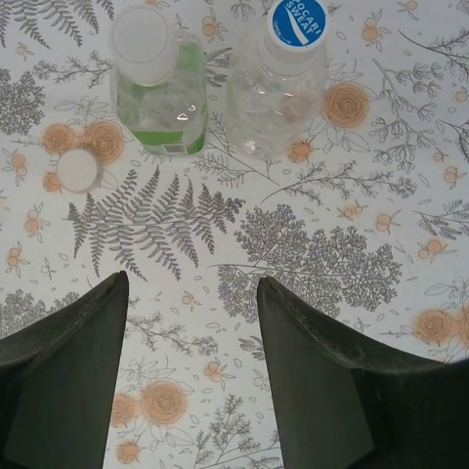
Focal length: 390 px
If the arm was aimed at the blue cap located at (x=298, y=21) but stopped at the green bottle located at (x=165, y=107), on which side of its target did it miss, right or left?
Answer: Left.
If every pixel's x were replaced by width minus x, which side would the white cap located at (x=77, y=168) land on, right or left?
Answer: Right.
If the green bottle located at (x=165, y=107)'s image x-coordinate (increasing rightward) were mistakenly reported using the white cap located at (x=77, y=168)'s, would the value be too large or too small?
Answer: Too small.
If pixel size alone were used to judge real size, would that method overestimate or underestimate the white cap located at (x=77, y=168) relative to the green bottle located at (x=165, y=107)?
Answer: Underestimate.
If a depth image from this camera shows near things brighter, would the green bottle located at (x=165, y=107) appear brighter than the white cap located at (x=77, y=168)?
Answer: Yes.
